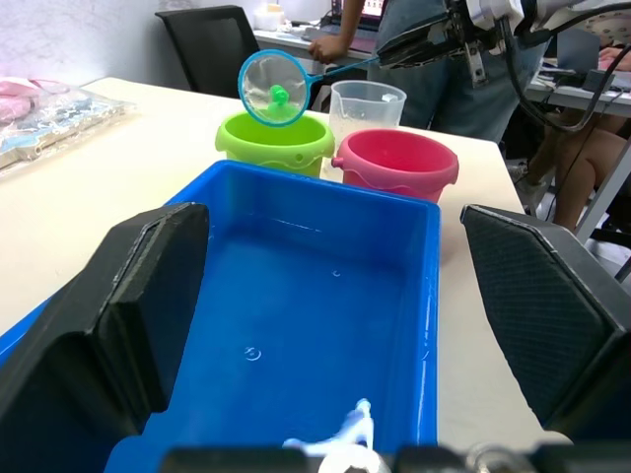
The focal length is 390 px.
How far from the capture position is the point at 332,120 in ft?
1.434

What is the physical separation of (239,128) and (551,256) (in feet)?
1.200

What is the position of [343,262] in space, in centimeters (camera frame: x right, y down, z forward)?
(2.6, 2.4, 34.5)

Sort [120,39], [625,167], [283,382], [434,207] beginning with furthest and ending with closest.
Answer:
[625,167], [120,39], [434,207], [283,382]

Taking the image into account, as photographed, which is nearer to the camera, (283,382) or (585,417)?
(585,417)

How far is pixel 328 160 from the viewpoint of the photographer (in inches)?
18.33

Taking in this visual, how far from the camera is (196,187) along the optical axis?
0.990ft

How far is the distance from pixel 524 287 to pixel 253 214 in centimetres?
30.0

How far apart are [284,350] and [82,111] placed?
52.0 cm

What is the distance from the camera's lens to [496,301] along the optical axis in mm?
81

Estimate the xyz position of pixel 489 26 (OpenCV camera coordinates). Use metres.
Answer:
(0.148, -0.177, 0.324)

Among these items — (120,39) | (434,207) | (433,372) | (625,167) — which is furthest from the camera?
(625,167)

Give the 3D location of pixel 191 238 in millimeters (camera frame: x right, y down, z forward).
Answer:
(-26, 1, 82)

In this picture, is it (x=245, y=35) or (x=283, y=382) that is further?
(x=245, y=35)

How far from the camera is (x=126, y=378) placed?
0.061 m

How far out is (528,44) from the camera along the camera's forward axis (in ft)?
1.130

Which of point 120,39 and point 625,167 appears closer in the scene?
point 120,39

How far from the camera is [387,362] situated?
10.02 inches

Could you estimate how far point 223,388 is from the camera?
230mm

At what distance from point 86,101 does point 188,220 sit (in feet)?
2.126

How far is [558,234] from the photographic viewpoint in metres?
0.072

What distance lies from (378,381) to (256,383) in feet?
0.245

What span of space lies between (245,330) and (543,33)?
351 mm
